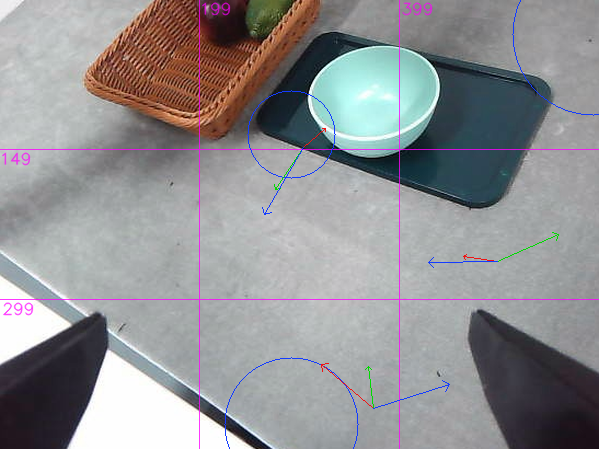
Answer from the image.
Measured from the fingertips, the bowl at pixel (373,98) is 42cm away.
